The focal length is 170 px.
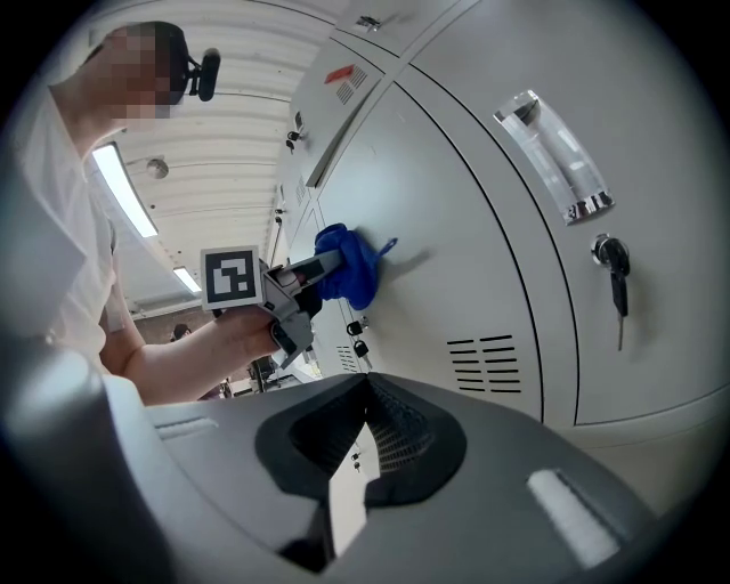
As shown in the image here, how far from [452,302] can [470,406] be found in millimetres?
109

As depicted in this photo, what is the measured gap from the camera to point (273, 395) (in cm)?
6.8

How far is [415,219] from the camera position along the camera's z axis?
6.73 inches

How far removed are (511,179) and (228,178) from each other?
2396 millimetres

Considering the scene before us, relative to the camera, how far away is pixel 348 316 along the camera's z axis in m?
0.320

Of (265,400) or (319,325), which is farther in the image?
(319,325)

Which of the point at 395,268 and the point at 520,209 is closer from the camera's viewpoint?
the point at 520,209

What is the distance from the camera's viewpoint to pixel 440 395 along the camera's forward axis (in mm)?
74

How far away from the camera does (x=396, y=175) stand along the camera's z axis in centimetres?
17.6

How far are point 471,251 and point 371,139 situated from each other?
7.88 inches

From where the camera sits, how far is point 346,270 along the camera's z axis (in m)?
0.250

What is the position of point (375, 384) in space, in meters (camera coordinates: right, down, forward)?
(0.005, 0.054, 0.090)

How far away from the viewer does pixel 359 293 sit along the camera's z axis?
0.804ft

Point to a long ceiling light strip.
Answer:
(124,188)

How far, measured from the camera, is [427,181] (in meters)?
0.150

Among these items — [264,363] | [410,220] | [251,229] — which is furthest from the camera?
[264,363]

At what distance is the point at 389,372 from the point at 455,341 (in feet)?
0.438

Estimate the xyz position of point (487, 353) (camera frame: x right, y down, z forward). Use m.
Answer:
(0.110, 0.058, 0.135)
